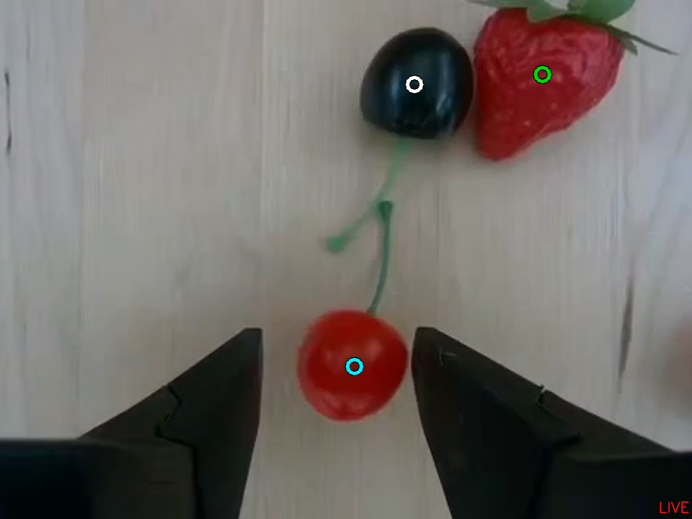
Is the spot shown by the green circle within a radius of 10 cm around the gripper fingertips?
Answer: Yes
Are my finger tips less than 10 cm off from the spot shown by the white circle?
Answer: Yes
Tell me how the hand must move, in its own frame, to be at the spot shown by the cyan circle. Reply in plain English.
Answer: 0.2 cm to the right, 0.0 cm down and 0.5 cm back, relative to the hand.
